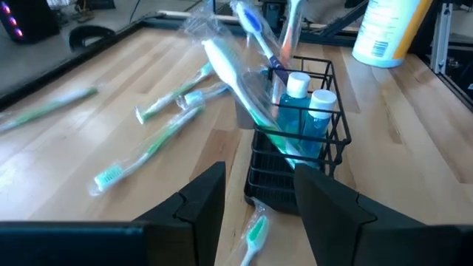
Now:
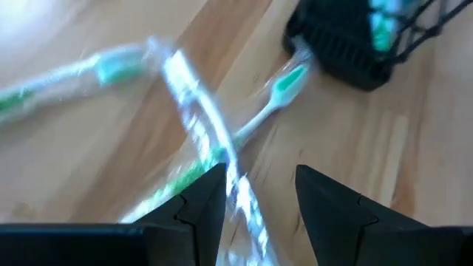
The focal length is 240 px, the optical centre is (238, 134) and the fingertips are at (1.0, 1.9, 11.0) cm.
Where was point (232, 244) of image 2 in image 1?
out of view
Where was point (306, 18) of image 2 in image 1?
[254, 186]
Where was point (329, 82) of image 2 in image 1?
[285, 218]
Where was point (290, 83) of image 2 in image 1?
[258, 232]
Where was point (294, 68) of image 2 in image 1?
[258, 219]
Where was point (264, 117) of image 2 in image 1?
[248, 261]
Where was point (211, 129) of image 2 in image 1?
out of view
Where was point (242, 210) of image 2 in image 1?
out of view
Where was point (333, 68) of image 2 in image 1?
[282, 208]
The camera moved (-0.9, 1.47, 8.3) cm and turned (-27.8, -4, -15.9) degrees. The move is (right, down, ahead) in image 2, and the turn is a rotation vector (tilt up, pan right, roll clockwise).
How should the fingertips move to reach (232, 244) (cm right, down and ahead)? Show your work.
Same point in image 1: out of view, so can't triangulate
Depth by eye ≈ 12.9 cm
Right of the camera = (x - centre x) × depth / focal length = (232 - 238) × 12.9 / 240 = -0.3 cm
Down from the camera = (y - centre y) × depth / focal length = (244 - 134) × 12.9 / 240 = 5.9 cm
From the fingertips = (right, down, depth) - fingertips = (-0.3, 5.9, 12.9) - (1.0, 1.9, 11.0) = (-1.3, 4.0, 1.9) cm
Would the fingertips close on that exact spot? no
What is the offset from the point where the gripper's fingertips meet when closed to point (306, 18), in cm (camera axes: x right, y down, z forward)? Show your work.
Same point in image 1: (254, 186)
Lens distortion: small
With the camera's turn undone = (254, 186) rotated by (27.8, 4, 15.9) degrees = (273, 74)
Disparity in y = 74 - 18 = 56 px
Pixels from centre = 74 - 134 = -60 px
Depth = (focal length × move down - pixels from centre × move ahead) / disparity = (240 × 1.47 - (-60) × 8.3) / 56 = (352.8 - (-498)) / 56 = 850.8 / 56 = 15.2 cm
Right of the camera ≈ 4.4 cm
Down from the camera ≈ -7.5 cm
From the fingertips = (right, down, depth) - fingertips = (4.4, -7.5, 15.2) - (1.0, 1.9, 11.0) = (3.4, -9.4, 4.2) cm
Would the fingertips close on that exact spot? no
